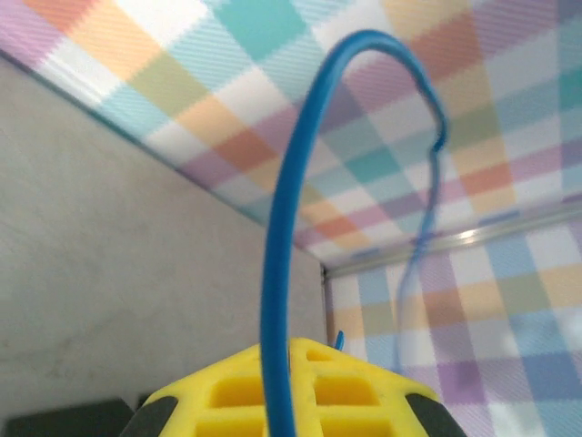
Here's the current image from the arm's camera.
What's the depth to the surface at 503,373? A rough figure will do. 0.77 metres
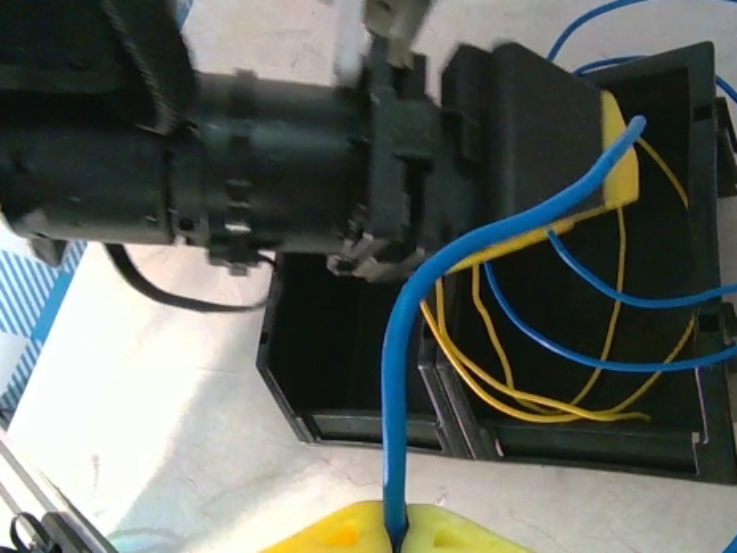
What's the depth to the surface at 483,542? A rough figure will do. 0.08 metres
